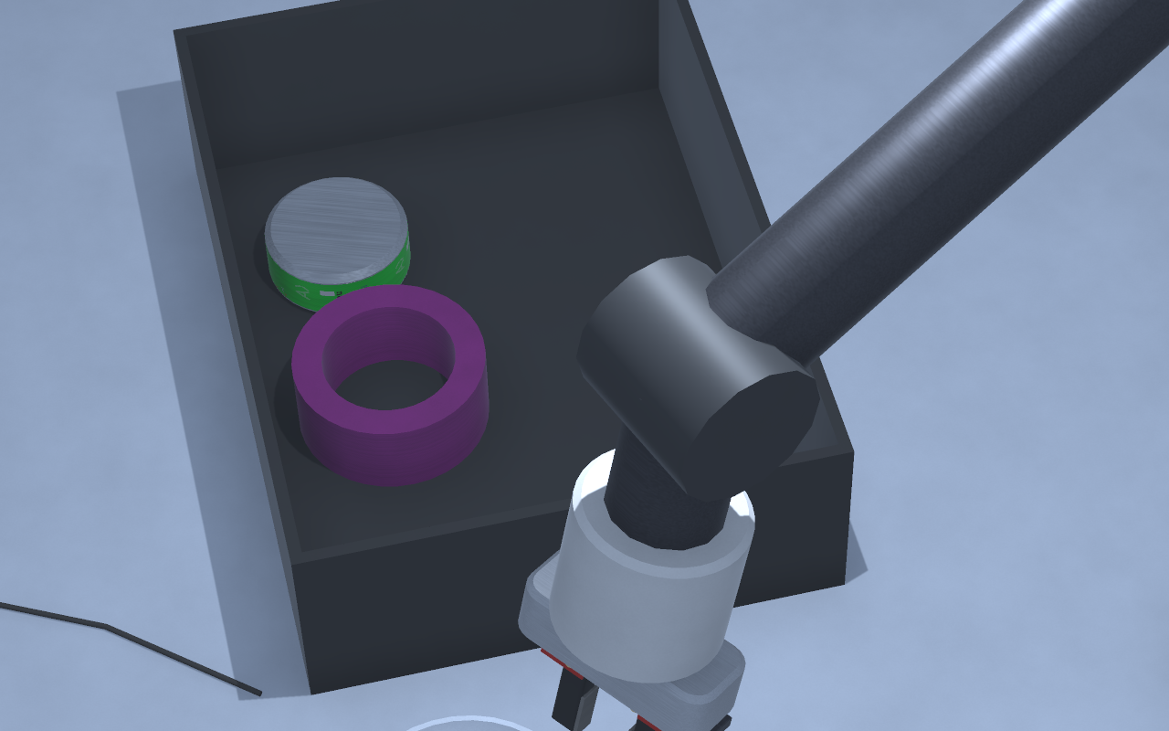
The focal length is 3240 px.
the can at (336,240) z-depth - 1.91 metres
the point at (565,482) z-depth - 1.84 metres
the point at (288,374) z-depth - 1.89 metres
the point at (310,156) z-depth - 2.00 metres
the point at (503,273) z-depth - 1.94 metres
